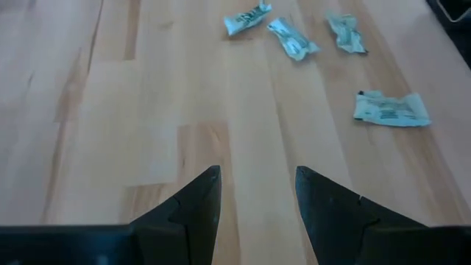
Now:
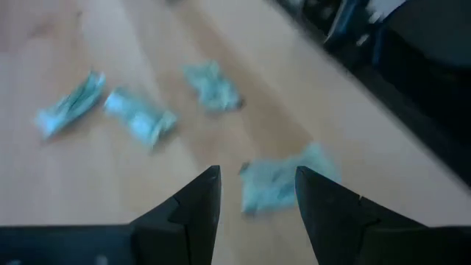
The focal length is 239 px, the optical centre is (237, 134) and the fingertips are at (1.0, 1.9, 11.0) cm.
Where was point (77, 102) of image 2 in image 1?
[253, 17]
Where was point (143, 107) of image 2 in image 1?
[295, 35]
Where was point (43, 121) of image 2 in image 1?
[229, 24]
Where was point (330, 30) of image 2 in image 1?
[461, 16]
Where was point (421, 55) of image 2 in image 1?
out of view
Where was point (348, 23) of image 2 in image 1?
out of view
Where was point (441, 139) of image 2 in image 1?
out of view
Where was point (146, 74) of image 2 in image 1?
[297, 13]
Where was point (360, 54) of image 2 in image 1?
out of view
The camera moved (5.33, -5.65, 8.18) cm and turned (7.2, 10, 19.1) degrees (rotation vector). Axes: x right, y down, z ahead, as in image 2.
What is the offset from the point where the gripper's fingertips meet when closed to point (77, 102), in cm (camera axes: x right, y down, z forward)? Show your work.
Match in image 1: (253, 17)
Lens distortion: small
With the camera's turn undone = (253, 17) rotated by (-7.2, -10, -19.1) degrees = (179, 58)
Disparity in x = 179 - 77 = 102 px
Pixels from centre = 179 - 237 = -58 px
Depth = (focal length * move right - pixels from centre * move ahead) / disparity = (239 * 5.33 - (-58) * 8.18) / 102 = (1273.87 - (-474.44)) / 102 = 1748.31 / 102 = 17.1 cm
Right of the camera ~ -11.6 cm
Down from the camera ~ -2.3 cm
Offset = (right, down, depth) - fingertips = (-11.6, -2.3, 17.1) - (1.0, 1.9, 11.0) = (-12.6, -4.2, 6.1) cm
Between the fingers? no
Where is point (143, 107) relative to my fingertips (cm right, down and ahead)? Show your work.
Match in image 1: (295, 35)
Lens distortion: small
With the camera's turn undone = (295, 35) rotated by (-7.2, -10, -19.1) degrees = (223, 63)
Disparity in x = 223 - 143 = 80 px
Pixels from centre = 223 - 237 = -14 px
Depth = (focal length * move right - pixels from centre * move ahead) / disparity = (239 * 5.33 - (-14) * 8.18) / 80 = (1273.87 - (-114.52)) / 80 = 1388.39 / 80 = 17.4 cm
Right of the camera = (x - centre x) * depth / focal length = (143 - 237) * 17.4 / 239 = -6.8 cm
Down from the camera = (y - centre y) * depth / focal length = (107 - 134) * 17.4 / 239 = -2.0 cm
Offset = (right, down, depth) - fingertips = (-6.8, -2.0, 17.4) - (1.0, 1.9, 11.0) = (-7.8, -3.9, 6.4) cm
Between the fingers? no
